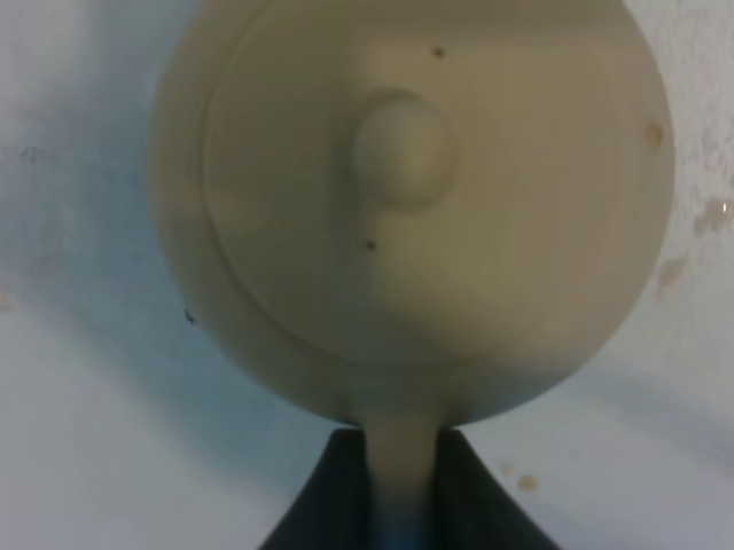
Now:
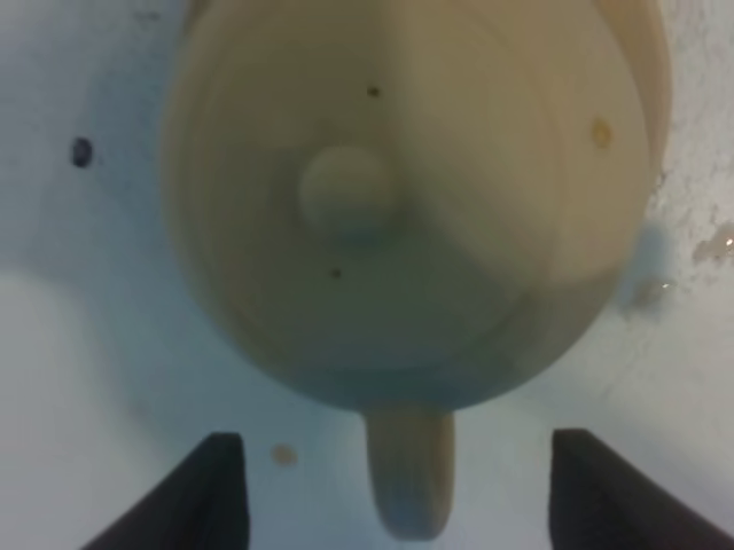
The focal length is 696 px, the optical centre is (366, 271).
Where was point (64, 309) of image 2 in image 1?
[214, 431]
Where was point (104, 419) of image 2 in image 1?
[272, 508]
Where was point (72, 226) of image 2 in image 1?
[200, 365]
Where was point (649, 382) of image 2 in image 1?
[700, 343]
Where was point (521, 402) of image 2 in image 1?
[599, 393]
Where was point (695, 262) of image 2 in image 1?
[698, 235]
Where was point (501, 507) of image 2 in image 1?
[617, 484]
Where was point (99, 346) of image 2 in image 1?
[249, 451]
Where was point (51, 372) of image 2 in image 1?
[219, 484]
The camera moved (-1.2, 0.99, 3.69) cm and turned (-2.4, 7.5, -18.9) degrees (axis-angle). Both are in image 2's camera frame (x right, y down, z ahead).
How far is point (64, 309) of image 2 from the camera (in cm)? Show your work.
In image 1: (214, 431)
Lens distortion: small
Corrected for the turn = (214, 431) rotated by (2.4, -7.5, 18.9) degrees = (77, 332)
Shift in y = 332 - 309 = 23 px
Pixels from centre = 332 - 271 = 61 px
Depth = (focal length × move down - pixels from centre × move ahead) / shift = (696 × 0.99 - 61 × 3.69) / 23 = (689.04 - 225.09) / 23 = 463.95 / 23 = 20.2 cm
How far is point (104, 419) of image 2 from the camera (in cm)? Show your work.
In image 1: (272, 508)
Lens distortion: small
Corrected for the turn = (272, 508) rotated by (2.4, -7.5, 18.9) degrees = (111, 425)
Shift in x = 111 - 104 = 7 px, too small to triangulate
Depth by eye ≈ 21.0 cm
